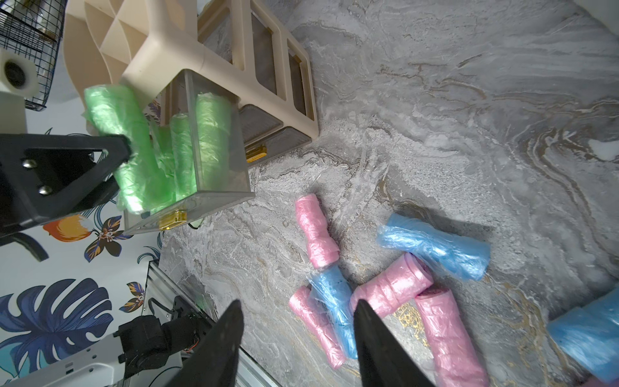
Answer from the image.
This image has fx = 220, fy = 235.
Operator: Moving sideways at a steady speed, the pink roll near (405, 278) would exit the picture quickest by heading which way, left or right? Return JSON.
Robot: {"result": "right"}
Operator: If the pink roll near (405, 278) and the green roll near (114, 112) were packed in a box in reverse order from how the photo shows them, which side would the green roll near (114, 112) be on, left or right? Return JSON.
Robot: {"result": "right"}
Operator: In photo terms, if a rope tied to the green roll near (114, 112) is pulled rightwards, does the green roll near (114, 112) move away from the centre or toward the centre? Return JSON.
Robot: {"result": "toward the centre"}
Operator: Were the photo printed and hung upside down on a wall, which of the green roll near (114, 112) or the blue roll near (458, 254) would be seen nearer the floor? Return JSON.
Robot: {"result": "the green roll"}
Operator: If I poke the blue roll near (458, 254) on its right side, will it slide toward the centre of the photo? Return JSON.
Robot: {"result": "yes"}
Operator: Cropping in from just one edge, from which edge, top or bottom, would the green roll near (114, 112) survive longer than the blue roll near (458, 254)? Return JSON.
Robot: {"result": "bottom"}
